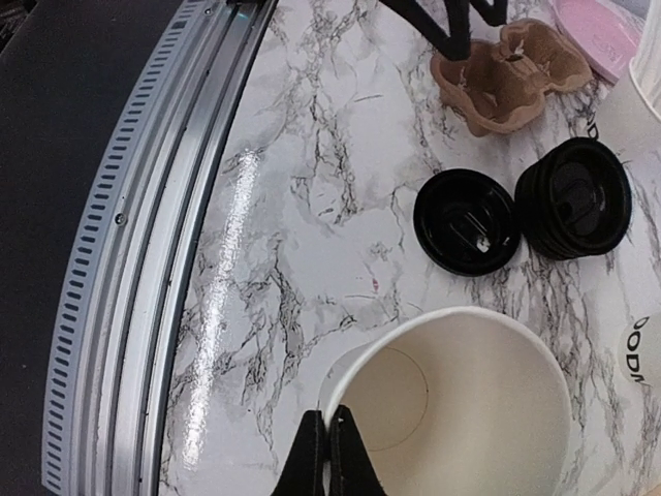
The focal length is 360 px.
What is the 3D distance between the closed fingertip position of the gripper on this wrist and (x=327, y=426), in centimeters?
1.1

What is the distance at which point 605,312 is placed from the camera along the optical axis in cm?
26.0

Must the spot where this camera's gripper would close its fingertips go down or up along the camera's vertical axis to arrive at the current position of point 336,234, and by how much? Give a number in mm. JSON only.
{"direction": "up", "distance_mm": 61}

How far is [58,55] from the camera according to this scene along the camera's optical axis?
0.358m

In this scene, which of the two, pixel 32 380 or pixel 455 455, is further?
pixel 32 380

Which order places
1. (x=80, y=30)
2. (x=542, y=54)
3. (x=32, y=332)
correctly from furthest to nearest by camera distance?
1. (x=80, y=30)
2. (x=542, y=54)
3. (x=32, y=332)

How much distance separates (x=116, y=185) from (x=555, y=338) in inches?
16.67

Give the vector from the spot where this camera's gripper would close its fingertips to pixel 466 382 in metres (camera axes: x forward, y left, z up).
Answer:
(0.045, -0.062, -0.008)

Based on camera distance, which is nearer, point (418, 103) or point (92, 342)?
point (92, 342)

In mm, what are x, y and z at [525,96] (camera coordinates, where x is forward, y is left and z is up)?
(287, -197, 145)

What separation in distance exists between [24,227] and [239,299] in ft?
0.863

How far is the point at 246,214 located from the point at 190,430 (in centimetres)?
18.0

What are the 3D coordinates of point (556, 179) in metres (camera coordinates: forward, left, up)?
(0.229, -0.179, 0.051)

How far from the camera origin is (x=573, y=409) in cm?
23.8

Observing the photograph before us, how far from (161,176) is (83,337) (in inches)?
6.44

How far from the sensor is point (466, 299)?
0.875 feet

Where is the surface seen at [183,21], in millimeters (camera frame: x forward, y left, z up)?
(360, 172, 279)

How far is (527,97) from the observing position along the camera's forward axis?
28.5 cm

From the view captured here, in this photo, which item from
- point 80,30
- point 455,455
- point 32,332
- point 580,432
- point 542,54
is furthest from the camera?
point 80,30

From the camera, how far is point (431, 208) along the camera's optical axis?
0.271m

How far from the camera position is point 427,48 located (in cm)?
34.0

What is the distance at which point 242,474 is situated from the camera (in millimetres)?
230

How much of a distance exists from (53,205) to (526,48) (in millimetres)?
552

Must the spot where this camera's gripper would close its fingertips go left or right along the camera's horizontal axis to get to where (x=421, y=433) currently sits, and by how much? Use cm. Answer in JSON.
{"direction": "right", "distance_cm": 5.0}

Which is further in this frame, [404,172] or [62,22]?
[62,22]

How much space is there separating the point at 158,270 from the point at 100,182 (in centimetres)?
11.8

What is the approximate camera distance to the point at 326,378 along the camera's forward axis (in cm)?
23.1
